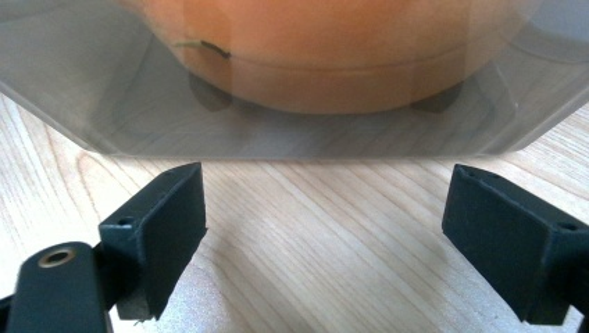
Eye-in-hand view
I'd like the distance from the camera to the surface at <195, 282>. It's 10.1 centimetres away.
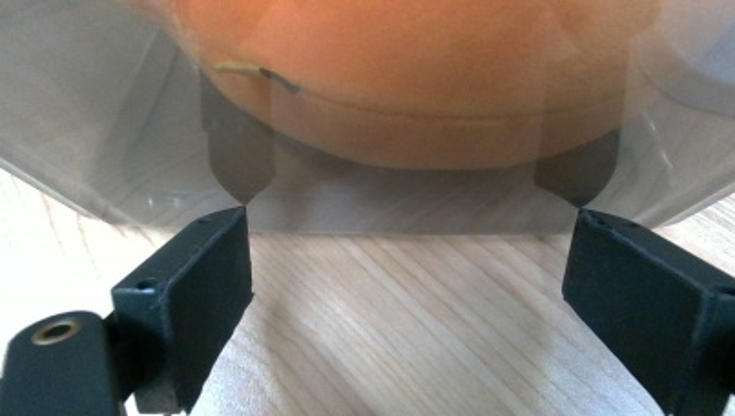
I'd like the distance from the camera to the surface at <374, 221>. It's 11.0 centimetres away.
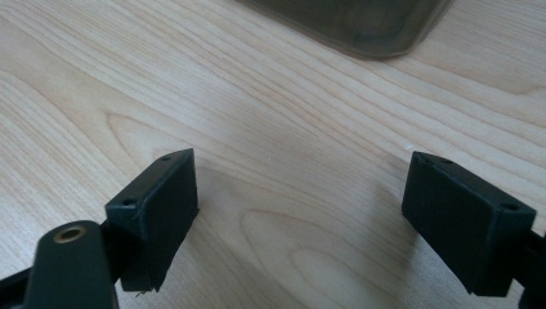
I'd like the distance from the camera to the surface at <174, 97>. It's 12.7 centimetres away.
